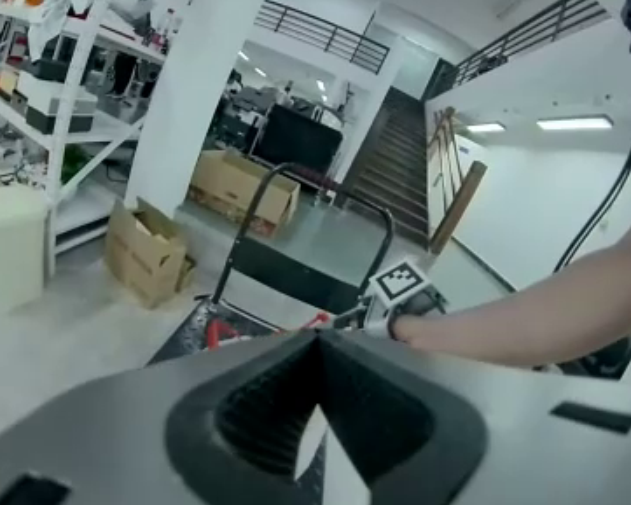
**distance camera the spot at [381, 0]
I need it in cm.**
491.0

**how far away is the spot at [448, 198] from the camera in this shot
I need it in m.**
3.752

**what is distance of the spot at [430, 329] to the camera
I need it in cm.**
28.6

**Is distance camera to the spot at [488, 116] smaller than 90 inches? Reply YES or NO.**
NO

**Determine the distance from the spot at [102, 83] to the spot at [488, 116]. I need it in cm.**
741.8

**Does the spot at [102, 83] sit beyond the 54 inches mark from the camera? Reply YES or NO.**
YES

